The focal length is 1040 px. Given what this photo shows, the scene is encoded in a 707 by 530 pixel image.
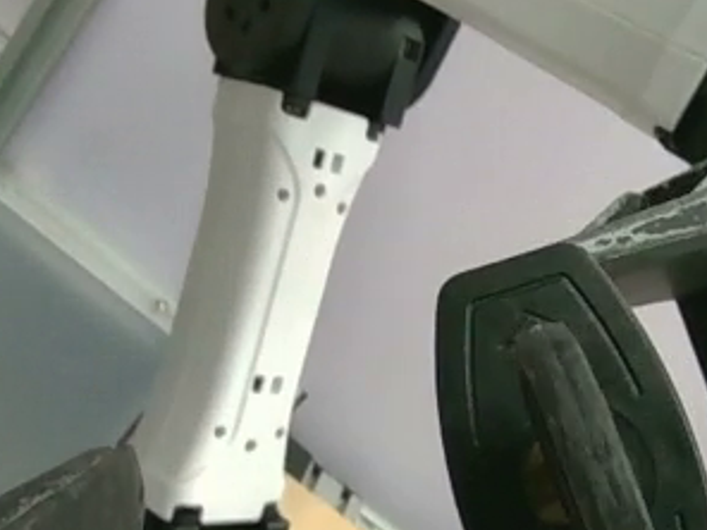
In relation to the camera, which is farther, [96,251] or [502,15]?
[96,251]

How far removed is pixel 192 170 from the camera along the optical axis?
749mm

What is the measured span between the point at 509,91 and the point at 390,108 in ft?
0.735

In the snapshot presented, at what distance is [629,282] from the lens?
0.159m

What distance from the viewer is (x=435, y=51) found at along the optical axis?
470 millimetres

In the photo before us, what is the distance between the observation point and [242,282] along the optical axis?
1.502ft

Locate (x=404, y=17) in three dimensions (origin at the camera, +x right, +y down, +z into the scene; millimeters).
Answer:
(23, -107, 451)

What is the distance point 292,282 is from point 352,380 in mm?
345

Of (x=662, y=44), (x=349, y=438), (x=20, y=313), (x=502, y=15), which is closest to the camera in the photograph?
(x=662, y=44)

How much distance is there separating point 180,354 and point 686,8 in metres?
0.272

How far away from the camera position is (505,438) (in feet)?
0.426

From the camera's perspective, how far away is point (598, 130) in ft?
2.190

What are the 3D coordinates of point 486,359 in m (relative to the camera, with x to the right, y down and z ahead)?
(0.017, 0.012, 0.134)

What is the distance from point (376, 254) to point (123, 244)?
19.0 centimetres

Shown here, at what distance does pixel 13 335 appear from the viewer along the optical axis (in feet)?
2.258

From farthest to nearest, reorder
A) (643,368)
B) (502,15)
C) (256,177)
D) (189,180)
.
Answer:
(189,180) > (256,177) > (502,15) > (643,368)

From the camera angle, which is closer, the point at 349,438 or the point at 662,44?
the point at 662,44

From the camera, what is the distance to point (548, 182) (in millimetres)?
691

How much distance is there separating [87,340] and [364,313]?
19.4 centimetres

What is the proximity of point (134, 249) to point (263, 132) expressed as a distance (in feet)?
1.203

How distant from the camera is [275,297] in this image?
461 millimetres

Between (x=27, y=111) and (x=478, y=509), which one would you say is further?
(x=27, y=111)

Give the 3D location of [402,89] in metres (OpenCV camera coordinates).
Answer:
(0.023, -0.078, 0.467)
